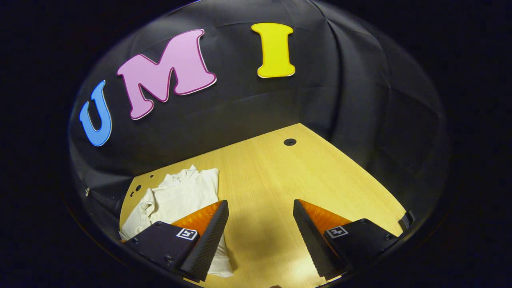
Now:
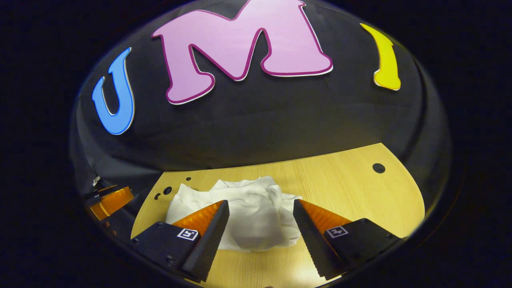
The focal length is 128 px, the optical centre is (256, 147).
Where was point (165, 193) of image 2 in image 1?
[136, 190]
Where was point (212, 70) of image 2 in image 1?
[151, 97]
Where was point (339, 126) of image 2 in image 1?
[239, 116]
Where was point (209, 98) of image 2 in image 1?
[152, 113]
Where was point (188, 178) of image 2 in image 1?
[151, 176]
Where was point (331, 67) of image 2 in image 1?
[215, 79]
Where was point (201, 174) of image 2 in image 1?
[159, 171]
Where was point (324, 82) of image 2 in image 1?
[214, 89]
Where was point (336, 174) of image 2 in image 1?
[246, 152]
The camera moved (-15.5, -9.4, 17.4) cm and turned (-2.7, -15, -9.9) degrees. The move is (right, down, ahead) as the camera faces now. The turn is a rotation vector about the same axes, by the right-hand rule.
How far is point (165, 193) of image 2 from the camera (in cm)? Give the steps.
Match in image 1: (136, 190)
Lens distortion: too large to triangulate
Estimated depth: about 42.1 cm
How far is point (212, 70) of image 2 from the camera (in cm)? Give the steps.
Match in image 1: (151, 97)
Lens distortion: too large to triangulate
Estimated depth: about 20.6 cm
